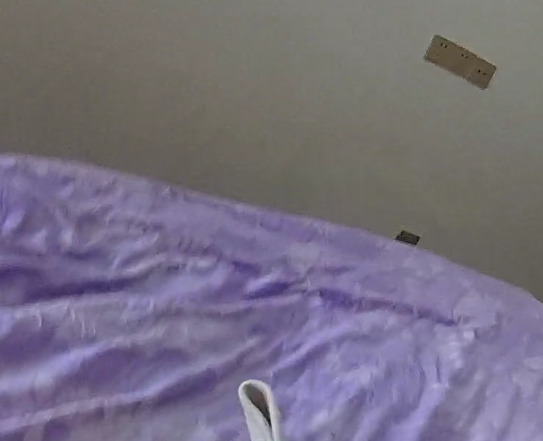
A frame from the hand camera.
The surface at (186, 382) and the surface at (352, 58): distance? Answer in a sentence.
The distance is about 1.281 m.
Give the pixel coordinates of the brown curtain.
I don't see any brown curtain in this image.
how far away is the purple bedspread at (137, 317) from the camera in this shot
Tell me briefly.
Somewhere near 0.594 m.
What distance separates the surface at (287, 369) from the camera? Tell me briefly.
About 0.651 m.
